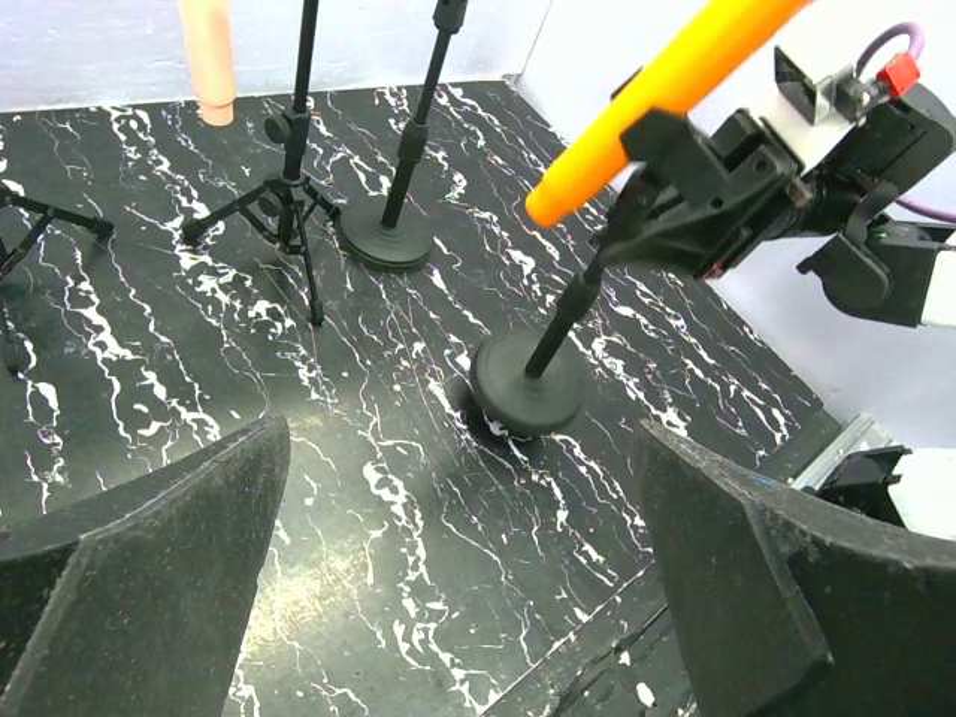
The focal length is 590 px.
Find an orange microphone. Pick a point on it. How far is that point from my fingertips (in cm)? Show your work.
Where the fingertips would meet: at (459, 435), depth: about 14.9 cm
Orange microphone: at (728, 30), depth: about 27.1 cm
Forward = object depth - fingertip depth = 27.1 - 14.9 = 12.2 cm
Right of the fingertips: about 12.4 cm
Down from the fingertips: about -17.4 cm
Distance = sqrt(forward^2 + right^2 + down^2) = sqrt(12.2^2 + 12.4^2 + (-17.4)^2) = 24.6 cm
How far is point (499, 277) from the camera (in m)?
0.68
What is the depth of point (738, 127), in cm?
36.5
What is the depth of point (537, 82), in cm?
97.7
